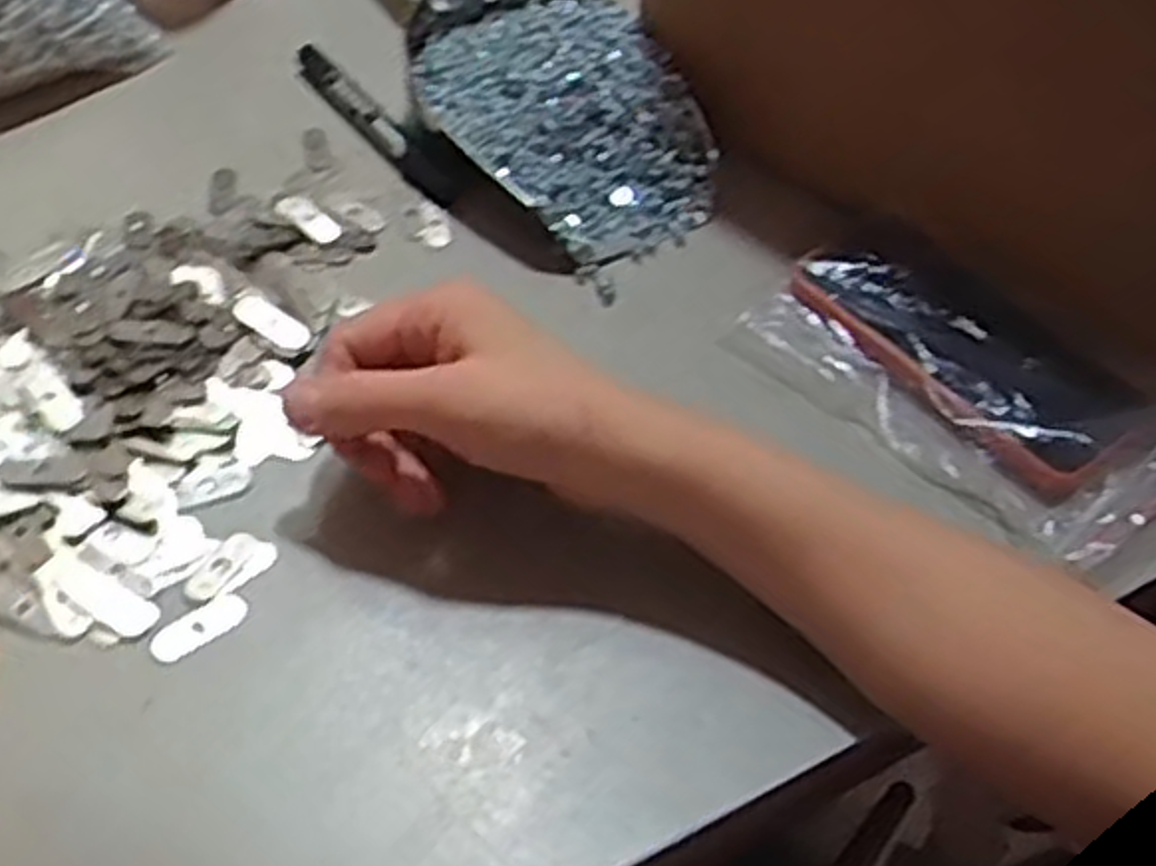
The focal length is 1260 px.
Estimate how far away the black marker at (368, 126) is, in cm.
63.0
